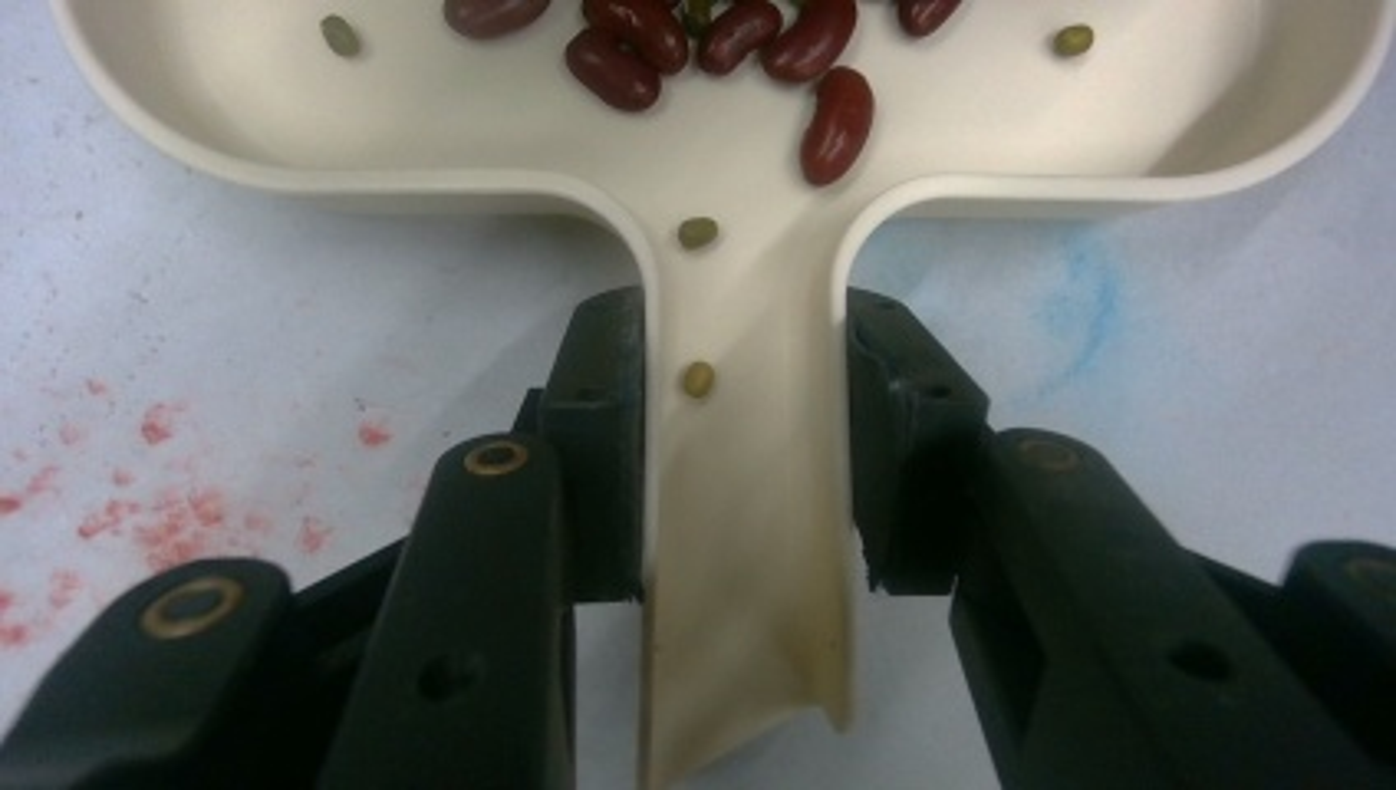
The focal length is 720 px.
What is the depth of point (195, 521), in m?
0.108
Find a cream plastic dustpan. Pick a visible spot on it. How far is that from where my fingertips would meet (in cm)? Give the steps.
Where the fingertips would meet: at (730, 364), depth ≈ 10.8 cm
Cream plastic dustpan: at (442, 123), depth ≈ 10.0 cm
Ahead = object depth − fingertip depth = 10.0 − 10.8 = -0.8 cm
Right of the fingertips ≈ -4.1 cm
Down from the fingertips ≈ -3.4 cm
Distance = √(ahead² + right² + down²) = √((-0.8)² + (-4.1)² + (-3.4)²) = 5.4 cm
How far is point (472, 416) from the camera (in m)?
0.111
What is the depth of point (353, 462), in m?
0.110
